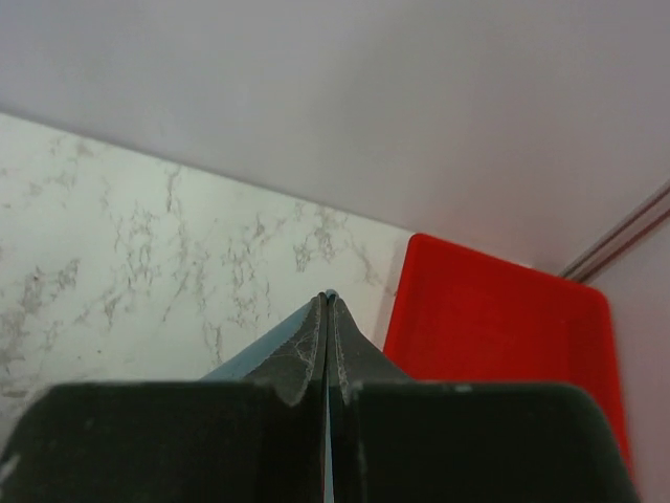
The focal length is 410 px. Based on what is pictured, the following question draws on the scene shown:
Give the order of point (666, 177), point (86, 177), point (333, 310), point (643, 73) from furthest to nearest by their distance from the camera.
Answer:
point (86, 177), point (666, 177), point (643, 73), point (333, 310)

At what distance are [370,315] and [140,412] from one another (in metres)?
0.569

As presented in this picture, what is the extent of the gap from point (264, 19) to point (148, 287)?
1.236 ft

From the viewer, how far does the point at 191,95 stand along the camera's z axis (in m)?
0.584

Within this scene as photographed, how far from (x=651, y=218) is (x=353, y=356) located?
0.604 metres

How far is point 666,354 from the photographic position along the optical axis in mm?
461

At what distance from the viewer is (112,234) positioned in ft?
1.984

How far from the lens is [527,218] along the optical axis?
60.7 centimetres

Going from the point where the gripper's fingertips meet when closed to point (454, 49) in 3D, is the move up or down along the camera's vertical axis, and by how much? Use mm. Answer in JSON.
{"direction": "up", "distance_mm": 242}

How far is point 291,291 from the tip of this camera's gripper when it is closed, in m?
0.451

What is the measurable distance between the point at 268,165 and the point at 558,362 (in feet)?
1.729

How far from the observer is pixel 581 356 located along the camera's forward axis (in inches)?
22.16

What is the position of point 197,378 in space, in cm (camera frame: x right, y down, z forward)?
(-16.9, 15.7, 50.7)

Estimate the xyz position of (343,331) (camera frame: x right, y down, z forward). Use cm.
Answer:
(0.3, 2.1, 10.8)

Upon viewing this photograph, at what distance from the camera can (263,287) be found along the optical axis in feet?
1.943

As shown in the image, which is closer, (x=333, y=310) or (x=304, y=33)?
(x=333, y=310)

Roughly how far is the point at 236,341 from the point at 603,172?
52.2 centimetres

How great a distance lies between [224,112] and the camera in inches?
23.33

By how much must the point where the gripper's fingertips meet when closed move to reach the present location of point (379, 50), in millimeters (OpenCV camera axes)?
(55, -252, 318)

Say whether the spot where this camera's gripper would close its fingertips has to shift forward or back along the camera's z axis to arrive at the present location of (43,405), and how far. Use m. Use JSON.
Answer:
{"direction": "back", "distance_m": 0.116}

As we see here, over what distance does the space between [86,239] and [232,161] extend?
247 millimetres

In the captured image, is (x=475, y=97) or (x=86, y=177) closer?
(x=475, y=97)

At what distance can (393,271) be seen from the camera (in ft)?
2.101

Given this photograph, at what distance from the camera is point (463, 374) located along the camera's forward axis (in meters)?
0.556

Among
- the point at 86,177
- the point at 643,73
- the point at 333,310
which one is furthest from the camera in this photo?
the point at 86,177

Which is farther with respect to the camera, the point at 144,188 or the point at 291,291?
the point at 144,188

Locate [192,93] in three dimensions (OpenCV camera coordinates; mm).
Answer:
(-201, -226, 580)
